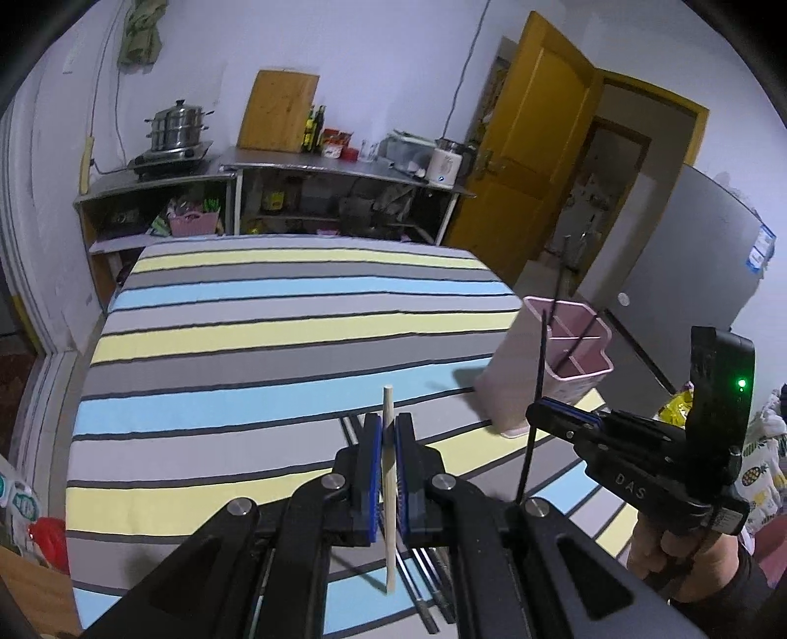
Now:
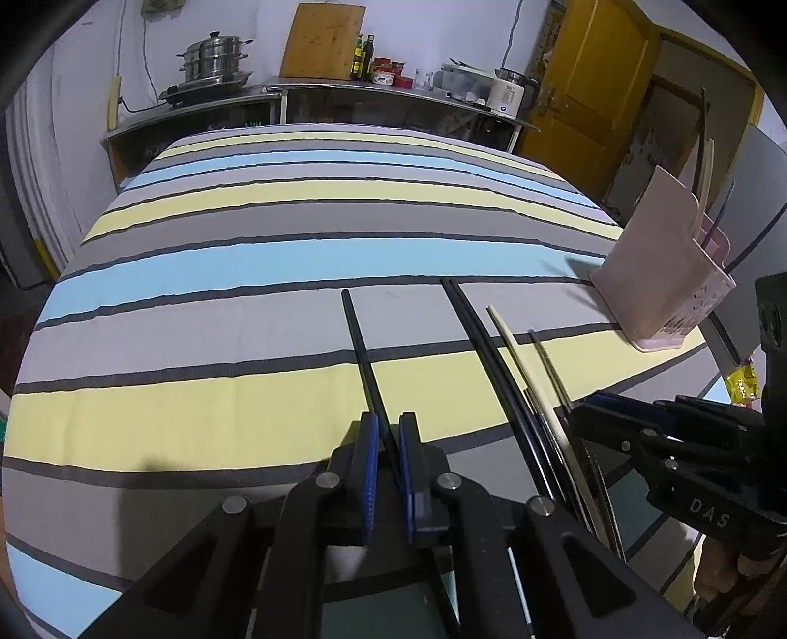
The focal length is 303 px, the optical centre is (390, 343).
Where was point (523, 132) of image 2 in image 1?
[460, 199]
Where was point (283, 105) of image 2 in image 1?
[238, 184]
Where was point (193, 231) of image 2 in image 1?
[184, 374]
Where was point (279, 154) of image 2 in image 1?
[236, 285]
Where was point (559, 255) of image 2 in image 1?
[447, 369]
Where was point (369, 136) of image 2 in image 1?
[308, 253]
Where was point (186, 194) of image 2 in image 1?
[169, 331]
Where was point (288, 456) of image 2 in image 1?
hidden
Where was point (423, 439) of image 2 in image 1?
hidden
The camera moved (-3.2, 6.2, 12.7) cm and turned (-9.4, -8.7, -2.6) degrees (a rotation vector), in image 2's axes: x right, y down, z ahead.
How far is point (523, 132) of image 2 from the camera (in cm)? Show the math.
Same point in image 1: (460, 199)
Lens distortion: too large to triangulate
Depth by eye ≈ 114.6 cm
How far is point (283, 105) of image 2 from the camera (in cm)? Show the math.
Same point in image 1: (238, 184)
Lens distortion: too large to triangulate
Depth by eye ≈ 77.8 cm
